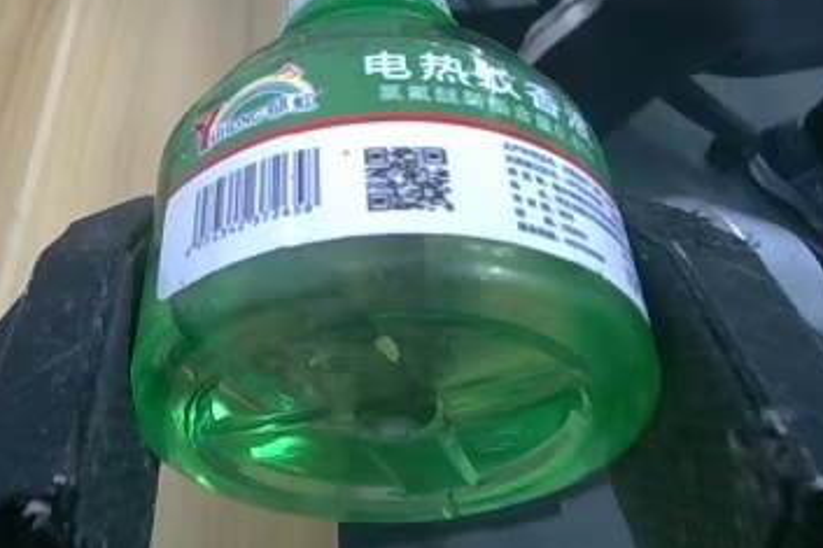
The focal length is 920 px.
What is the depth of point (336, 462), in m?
0.080
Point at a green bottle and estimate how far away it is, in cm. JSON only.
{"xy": [397, 264], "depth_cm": 6.2}
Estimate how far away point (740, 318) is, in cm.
6.7
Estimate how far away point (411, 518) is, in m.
0.085
